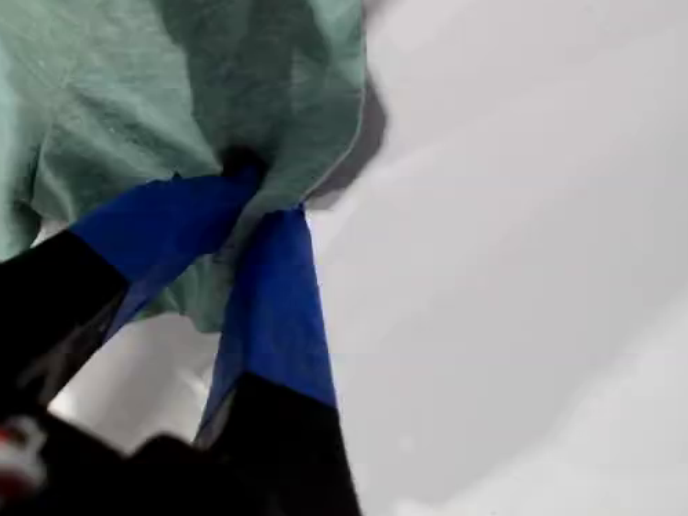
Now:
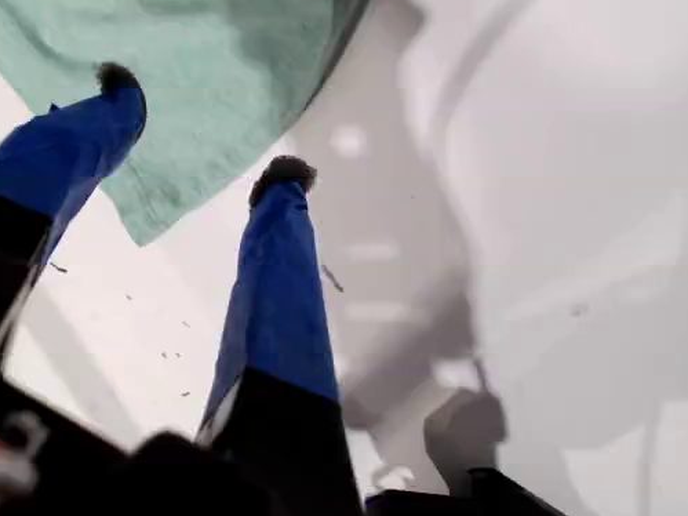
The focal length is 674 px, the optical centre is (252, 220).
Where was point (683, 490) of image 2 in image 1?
[403, 427]
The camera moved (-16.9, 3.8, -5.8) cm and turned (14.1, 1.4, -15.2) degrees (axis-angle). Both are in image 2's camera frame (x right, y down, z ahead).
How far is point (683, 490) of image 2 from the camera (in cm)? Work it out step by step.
Same point in image 1: (403, 427)
Lens distortion: small
Without the rotation = (403, 427) rotated by (-14.1, -1.4, 15.2) degrees = (313, 660)
Parallax in x = 313 − 683 = -370 px
Pixels from centre = 313 − 252 = 61 px
Depth = (focal length × move right − pixels from centre × move ahead) / parallax = (674 × (-16.9) − 61 × (-5.8)) / (-370) = (-11390.6 − (-353.8)) / (-370) = -11036.8 / (-370) = 29.8 cm
